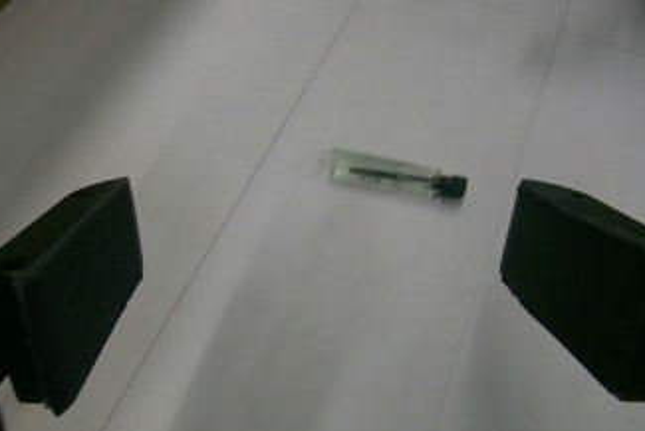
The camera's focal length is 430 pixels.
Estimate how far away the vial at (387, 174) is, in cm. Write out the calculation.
Actual span: about 5.3 cm
Opposite edges: (328, 163), (465, 189)
Span in the image = sqrt((465 - 328)^2 + (189 - 163)^2) = 139 px
Depth = focal length * actual span / span in the image = 430 * 5.3 / 139 = 16.4 cm
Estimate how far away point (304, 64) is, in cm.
19.3
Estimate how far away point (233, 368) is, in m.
0.142
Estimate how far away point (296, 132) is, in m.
0.179
